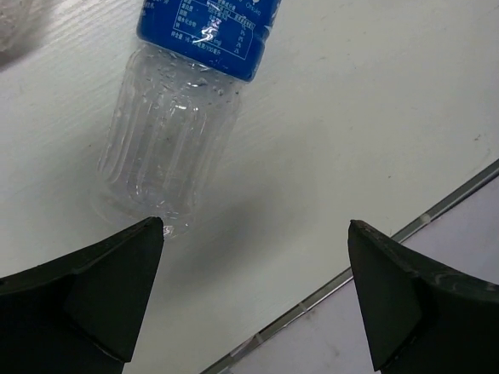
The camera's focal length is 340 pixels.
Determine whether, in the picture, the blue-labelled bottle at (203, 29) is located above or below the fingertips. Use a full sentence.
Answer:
In the picture, the blue-labelled bottle at (203, 29) is above the fingertips.
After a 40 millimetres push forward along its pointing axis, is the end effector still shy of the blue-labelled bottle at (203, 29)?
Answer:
Yes
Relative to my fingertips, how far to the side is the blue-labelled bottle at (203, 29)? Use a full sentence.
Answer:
Measured sideways from the fingers, the position of the blue-labelled bottle at (203, 29) is 23 millimetres to the left.
